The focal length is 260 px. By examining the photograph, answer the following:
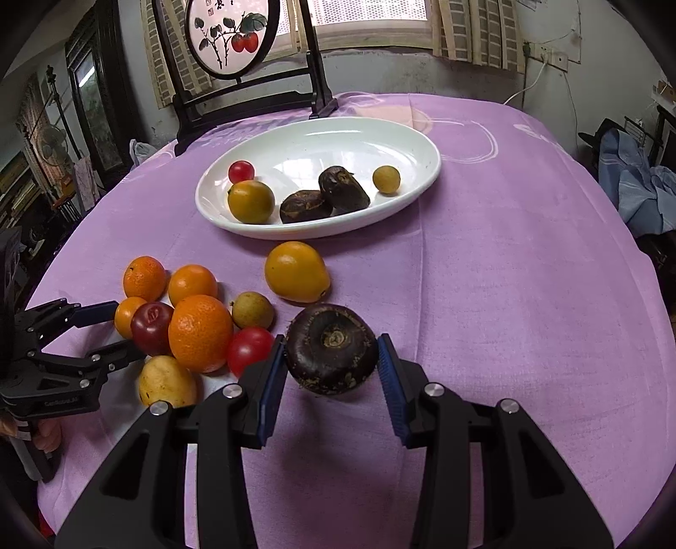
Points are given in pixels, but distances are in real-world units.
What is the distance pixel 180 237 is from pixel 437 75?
105.1cm

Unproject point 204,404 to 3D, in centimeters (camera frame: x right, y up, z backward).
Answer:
(-4.1, -4.0, -6.7)

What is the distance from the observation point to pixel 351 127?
315mm

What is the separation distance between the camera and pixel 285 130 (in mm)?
324

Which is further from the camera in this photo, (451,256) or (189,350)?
(451,256)

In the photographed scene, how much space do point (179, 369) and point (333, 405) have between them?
88 millimetres

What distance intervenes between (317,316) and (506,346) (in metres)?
0.11

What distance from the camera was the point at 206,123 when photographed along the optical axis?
483 mm

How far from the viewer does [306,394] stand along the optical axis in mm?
128

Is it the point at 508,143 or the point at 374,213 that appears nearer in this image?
the point at 374,213

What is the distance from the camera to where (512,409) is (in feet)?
0.20

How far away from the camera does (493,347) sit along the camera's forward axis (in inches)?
4.88

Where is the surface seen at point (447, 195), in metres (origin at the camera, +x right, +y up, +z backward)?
(0.102, 0.073, -0.214)

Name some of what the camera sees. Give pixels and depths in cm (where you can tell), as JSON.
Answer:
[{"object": "white oval dish", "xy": [423, 186], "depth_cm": 18.1}, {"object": "dark water chestnut", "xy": [332, 349]}]

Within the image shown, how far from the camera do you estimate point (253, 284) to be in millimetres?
185

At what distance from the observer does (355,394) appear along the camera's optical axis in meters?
0.12

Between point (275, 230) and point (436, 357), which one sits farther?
point (275, 230)

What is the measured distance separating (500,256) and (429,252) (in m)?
0.06
